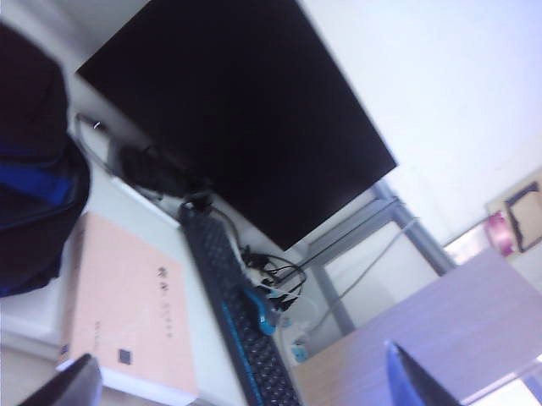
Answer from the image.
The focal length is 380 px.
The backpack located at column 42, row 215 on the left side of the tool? yes
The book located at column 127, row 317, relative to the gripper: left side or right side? Left, I think.
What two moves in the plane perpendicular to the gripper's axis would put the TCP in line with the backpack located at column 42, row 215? Shift 17.4 cm left and 7.2 cm down.
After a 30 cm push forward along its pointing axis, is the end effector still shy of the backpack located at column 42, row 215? no
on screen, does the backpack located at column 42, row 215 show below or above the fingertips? The backpack located at column 42, row 215 appears above the fingertips in the 2D image.
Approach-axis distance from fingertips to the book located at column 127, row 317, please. Around 24.1 cm forward.
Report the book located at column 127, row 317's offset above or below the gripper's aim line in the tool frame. It's 23.2 cm down.
